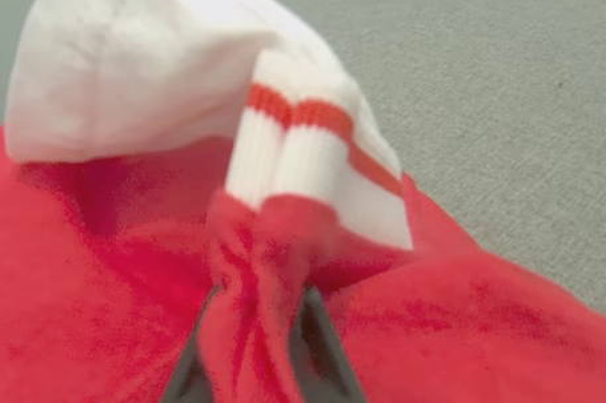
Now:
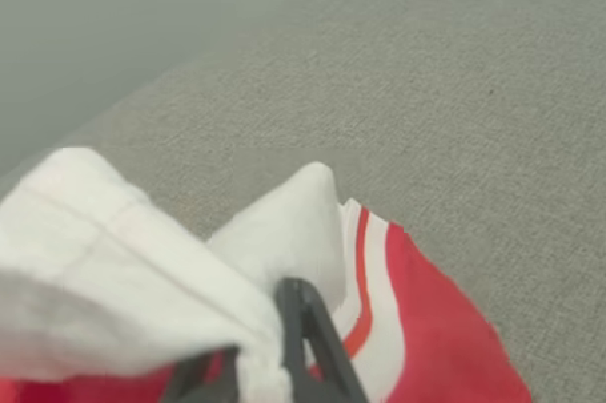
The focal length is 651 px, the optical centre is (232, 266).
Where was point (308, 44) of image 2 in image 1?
[361, 23]
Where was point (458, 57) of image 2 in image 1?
[524, 49]
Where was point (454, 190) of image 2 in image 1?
[516, 182]
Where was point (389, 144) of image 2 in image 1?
[445, 128]
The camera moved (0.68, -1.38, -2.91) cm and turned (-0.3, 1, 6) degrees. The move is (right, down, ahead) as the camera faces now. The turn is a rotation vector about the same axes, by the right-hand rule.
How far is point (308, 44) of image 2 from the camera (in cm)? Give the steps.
Match in image 1: (361, 23)
Lens distortion: small
Without the rotation = (361, 23) rotated by (0.3, -1, -6) degrees = (323, 8)
Shift in y = 8 - 44 = -36 px
Pixels from centre = 8 - 266 = -258 px
Depth = (focal length * move down - pixels from centre * move ahead) / shift = (651 * (-1.38) - (-258) * (-2.91)) / (-36) = (-898.38 - 750.78) / (-36) = -1649.16 / (-36) = 45.8 cm
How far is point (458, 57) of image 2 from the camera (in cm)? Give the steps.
Match in image 1: (524, 49)
Lens distortion: small
Without the rotation = (524, 49) rotated by (0.3, -1, -6) degrees = (487, 18)
Shift in y = 18 - 57 = -39 px
Pixels from centre = 18 - 266 = -248 px
Depth = (focal length * move down - pixels from centre * move ahead) / shift = (651 * (-1.38) - (-248) * (-2.91)) / (-39) = (-898.38 - 721.68) / (-39) = -1620.06 / (-39) = 41.5 cm
